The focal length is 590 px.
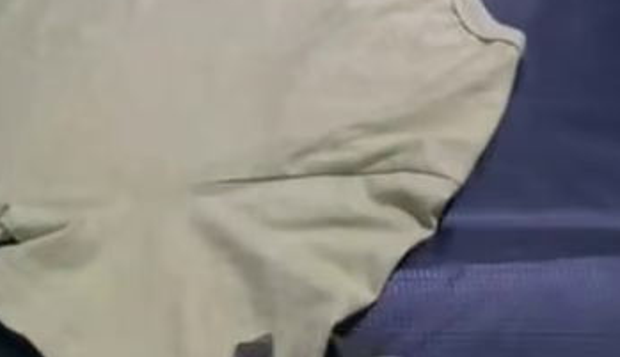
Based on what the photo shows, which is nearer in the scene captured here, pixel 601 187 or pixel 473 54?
pixel 601 187

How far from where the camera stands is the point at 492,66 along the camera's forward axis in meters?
0.366

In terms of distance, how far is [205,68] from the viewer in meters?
0.399

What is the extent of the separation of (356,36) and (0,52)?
274 millimetres

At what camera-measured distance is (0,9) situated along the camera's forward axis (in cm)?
49.0

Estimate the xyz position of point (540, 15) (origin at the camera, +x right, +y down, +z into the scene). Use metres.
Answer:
(0.151, -0.107, 0.401)

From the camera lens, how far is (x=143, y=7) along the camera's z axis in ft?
1.515

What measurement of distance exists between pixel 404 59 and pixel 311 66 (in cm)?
5.9

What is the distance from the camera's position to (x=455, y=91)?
354mm

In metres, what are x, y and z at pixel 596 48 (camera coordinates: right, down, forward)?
(0.173, -0.078, 0.370)

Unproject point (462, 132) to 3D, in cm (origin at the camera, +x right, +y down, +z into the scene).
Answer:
(8.4, -2.5, 33.3)

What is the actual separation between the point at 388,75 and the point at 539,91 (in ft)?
0.288

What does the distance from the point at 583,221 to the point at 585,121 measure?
6.8cm

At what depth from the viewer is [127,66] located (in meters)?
0.413

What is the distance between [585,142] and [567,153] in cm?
1.2

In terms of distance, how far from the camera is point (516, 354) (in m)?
0.247

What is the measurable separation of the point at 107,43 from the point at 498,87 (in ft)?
0.914

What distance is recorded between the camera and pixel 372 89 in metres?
0.362

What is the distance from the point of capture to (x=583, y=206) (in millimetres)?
290
